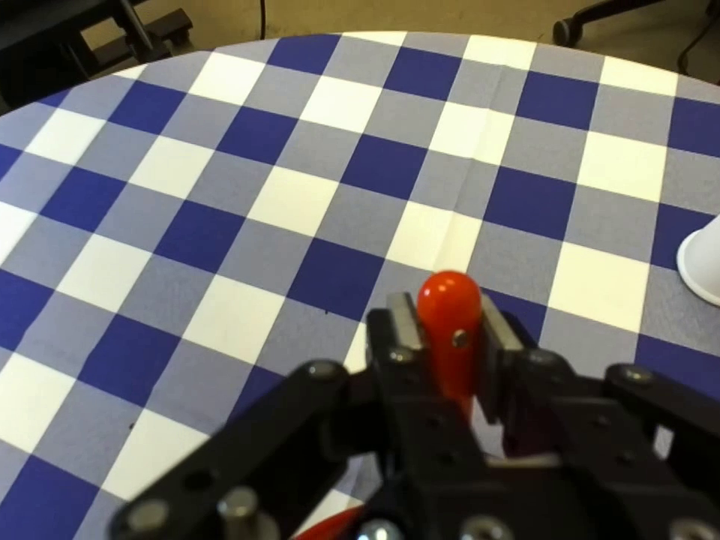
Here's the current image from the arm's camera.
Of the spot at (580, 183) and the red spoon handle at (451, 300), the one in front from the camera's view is the red spoon handle at (451, 300).
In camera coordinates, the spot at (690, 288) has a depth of 28.7 cm.
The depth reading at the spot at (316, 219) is 32.3 cm.
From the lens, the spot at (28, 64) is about 50.4 cm away.
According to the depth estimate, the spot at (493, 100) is 35.4 cm from the camera.
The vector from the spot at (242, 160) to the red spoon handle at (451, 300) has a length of 23.2 cm.
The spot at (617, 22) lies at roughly 133.7 cm from the camera.
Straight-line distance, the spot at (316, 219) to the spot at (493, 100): 13.8 cm.
